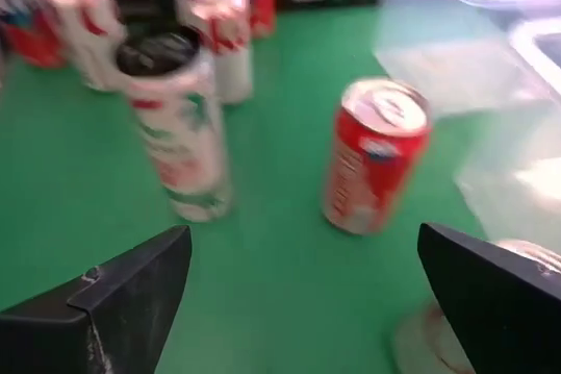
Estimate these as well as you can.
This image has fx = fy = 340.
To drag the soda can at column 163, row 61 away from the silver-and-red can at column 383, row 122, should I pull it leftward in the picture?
yes

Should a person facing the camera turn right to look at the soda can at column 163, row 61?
yes

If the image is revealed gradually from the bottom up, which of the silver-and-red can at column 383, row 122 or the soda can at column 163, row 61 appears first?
the silver-and-red can

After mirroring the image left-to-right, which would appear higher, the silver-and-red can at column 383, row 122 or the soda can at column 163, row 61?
the soda can

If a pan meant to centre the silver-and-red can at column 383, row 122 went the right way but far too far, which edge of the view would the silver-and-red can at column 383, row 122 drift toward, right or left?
left

